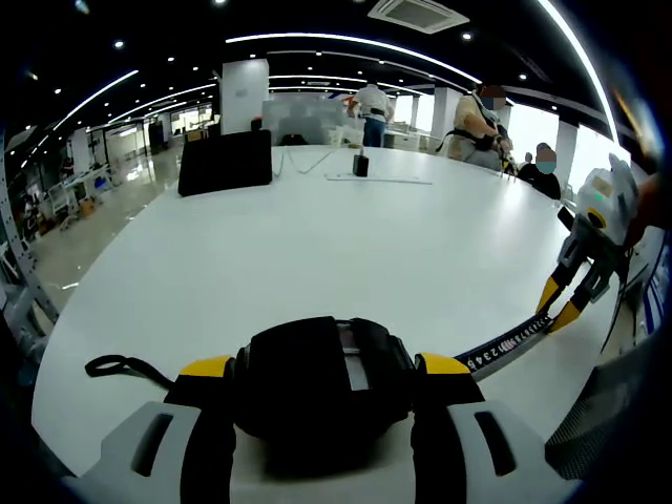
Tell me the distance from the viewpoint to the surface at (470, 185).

It's about 0.658m away.

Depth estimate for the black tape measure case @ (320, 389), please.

About 0.064m from the camera.

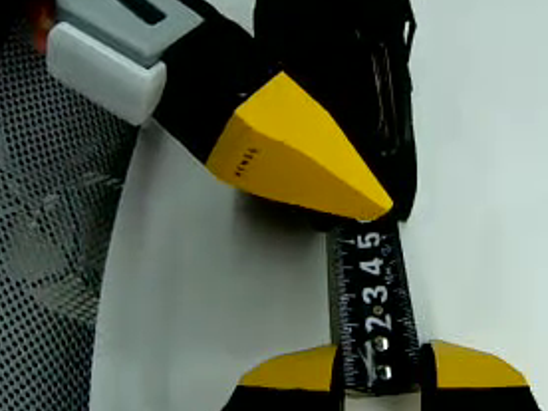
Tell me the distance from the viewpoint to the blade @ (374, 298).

It's about 0.123m away.

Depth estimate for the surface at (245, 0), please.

About 0.274m from the camera.

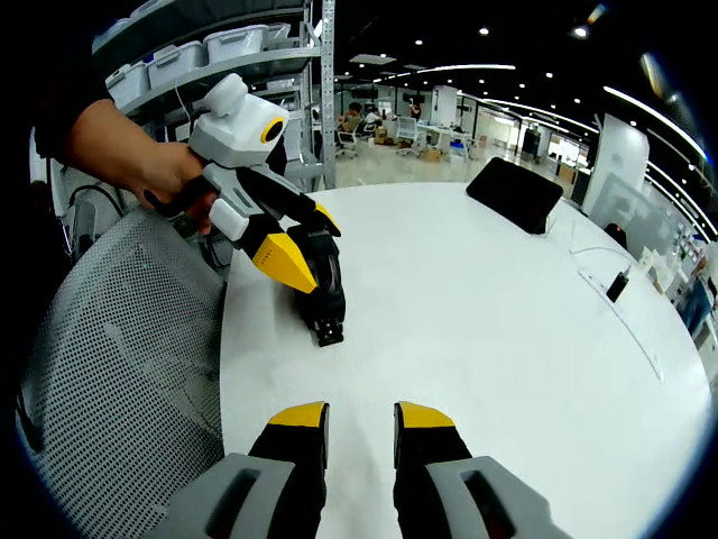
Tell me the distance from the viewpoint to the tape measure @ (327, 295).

It's about 0.212m away.

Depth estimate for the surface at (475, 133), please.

About 4.152m from the camera.

